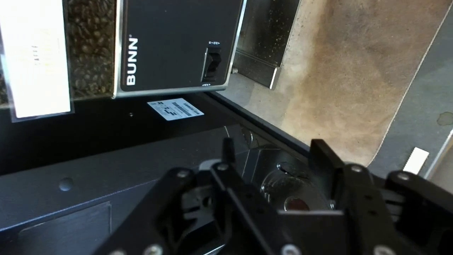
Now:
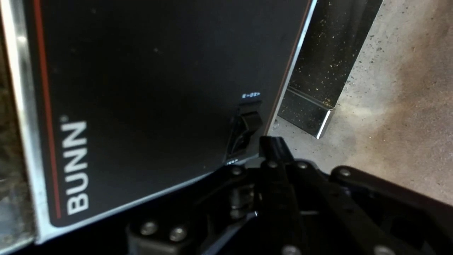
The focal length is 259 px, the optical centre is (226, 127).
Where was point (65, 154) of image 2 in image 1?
[129, 52]
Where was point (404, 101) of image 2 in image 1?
[316, 57]
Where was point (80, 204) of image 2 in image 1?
[132, 81]
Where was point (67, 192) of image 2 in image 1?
[127, 72]
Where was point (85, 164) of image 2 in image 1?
[135, 60]
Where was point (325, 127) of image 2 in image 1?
[275, 80]
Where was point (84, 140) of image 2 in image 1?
[136, 47]
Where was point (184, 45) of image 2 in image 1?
[177, 10]
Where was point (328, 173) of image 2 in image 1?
[280, 113]
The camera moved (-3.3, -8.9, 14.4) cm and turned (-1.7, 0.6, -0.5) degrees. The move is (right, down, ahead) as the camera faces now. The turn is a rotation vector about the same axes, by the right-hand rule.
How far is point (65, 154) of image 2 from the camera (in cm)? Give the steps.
In image 1: (129, 52)
Lens distortion: small
With the camera's turn undone = (129, 52) rotated by (1.7, -0.6, 0.5) degrees = (126, 42)
Disparity in y = 42 - 154 = -112 px
Pixels from centre = 42 - 127 = -85 px
Depth = (focal length * move down - pixels from centre * move ahead) / disparity = (259 * (-8.9) - (-85) * 14.4) / (-112) = (-2305.1 - (-1224)) / (-112) = -1081.1 / (-112) = 9.7 cm
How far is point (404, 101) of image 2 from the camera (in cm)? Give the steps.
In image 1: (316, 57)
Lens distortion: small
With the camera's turn undone = (316, 57) rotated by (1.7, -0.6, 0.5) degrees = (314, 50)
Disparity in x = 314 - 404 = -90 px
Pixels from centre = 314 - 226 = 88 px
Depth = (focal length * move right - pixels from centre * move ahead) / disparity = (259 * (-3.3) - 88 * 14.4) / (-90) = (-854.7 - 1267.2) / (-90) = -2121.9 / (-90) = 23.6 cm
